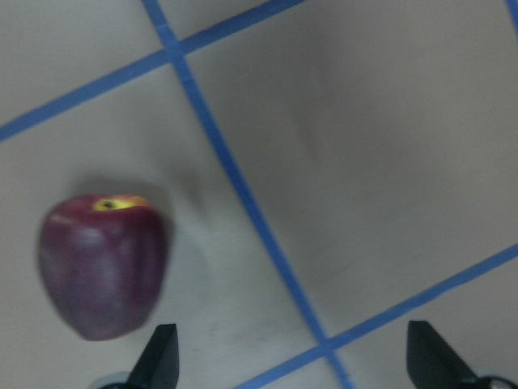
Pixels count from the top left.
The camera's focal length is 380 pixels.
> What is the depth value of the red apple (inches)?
8in.
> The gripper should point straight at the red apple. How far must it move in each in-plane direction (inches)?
4in to the left, 1in up.
